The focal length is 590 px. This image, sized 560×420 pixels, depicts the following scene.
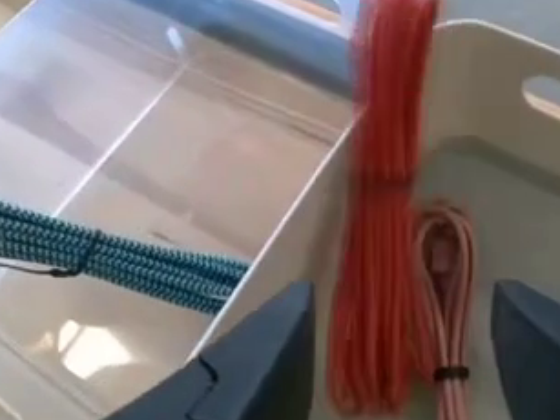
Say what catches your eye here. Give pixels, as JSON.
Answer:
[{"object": "clear bin", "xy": [35, 110]}]

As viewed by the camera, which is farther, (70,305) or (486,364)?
(70,305)

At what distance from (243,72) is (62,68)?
0.102m

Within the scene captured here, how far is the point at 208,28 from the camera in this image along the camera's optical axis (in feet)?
1.058

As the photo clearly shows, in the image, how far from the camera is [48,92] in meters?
0.333

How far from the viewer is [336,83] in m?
0.293

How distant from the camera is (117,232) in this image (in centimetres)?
28.9

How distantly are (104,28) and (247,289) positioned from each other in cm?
22.6

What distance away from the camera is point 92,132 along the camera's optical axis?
0.317 meters

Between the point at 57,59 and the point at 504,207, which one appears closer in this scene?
the point at 504,207

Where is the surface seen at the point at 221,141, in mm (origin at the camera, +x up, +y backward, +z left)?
(34, -300, 28)

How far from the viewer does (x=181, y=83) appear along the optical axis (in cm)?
32.0

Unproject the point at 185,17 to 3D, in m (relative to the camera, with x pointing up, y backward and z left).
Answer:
(0.104, -0.327, 0.050)

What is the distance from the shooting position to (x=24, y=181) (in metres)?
0.310

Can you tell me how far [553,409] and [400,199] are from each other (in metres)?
0.128

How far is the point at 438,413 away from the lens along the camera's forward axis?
8.62 inches

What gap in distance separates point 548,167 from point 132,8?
0.805ft

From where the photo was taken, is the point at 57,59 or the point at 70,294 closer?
the point at 70,294
